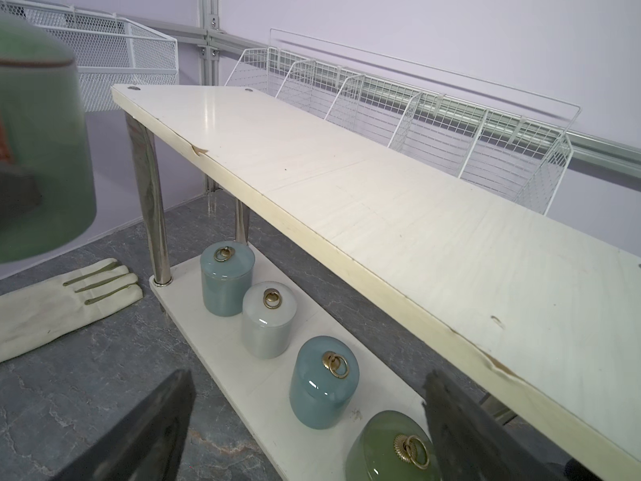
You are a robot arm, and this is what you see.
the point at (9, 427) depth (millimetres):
313
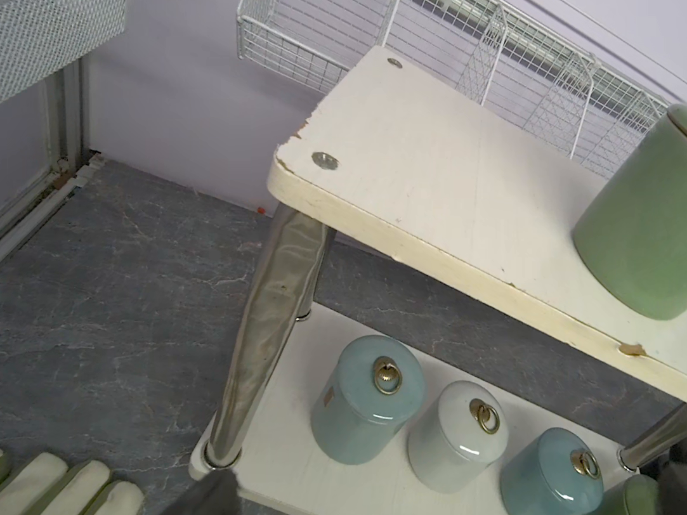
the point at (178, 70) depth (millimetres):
592
